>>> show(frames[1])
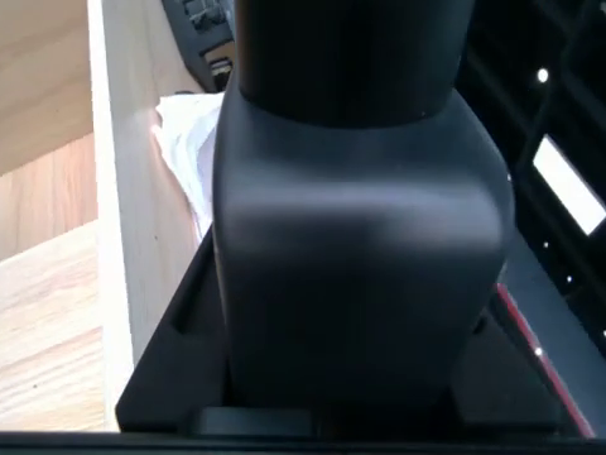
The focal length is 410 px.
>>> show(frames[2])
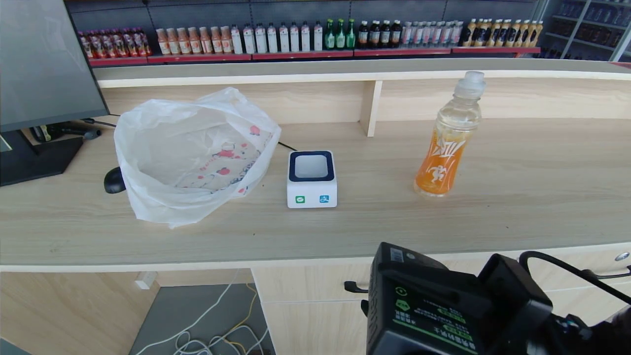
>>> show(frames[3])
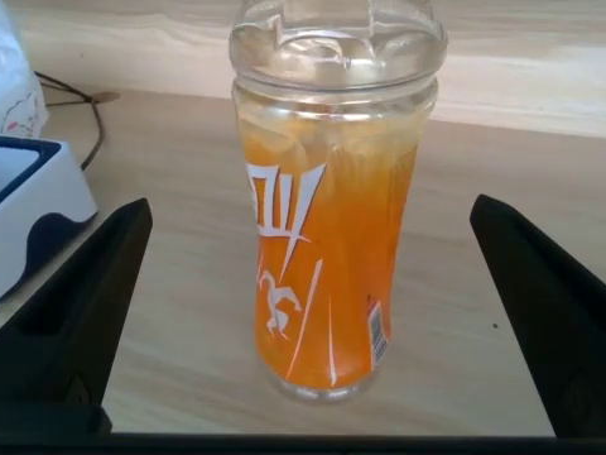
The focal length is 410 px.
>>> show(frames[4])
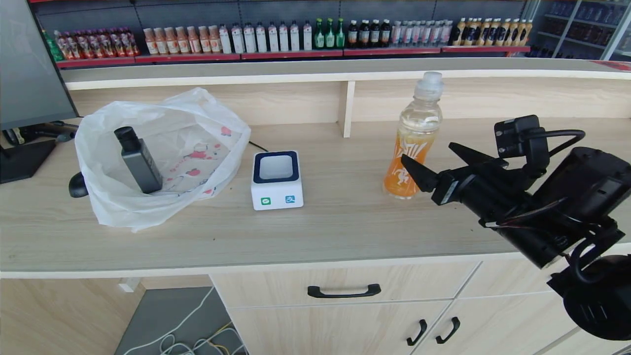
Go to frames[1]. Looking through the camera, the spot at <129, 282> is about 0.29 m away.
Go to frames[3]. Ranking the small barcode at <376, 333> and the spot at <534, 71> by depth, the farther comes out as the spot at <534, 71>.
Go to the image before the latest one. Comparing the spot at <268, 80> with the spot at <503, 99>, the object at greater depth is the spot at <503, 99>.
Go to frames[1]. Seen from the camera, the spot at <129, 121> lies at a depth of 0.41 m.
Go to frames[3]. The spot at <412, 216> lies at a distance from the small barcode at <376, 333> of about 0.16 m.
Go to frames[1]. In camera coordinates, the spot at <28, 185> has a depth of 1.19 m.
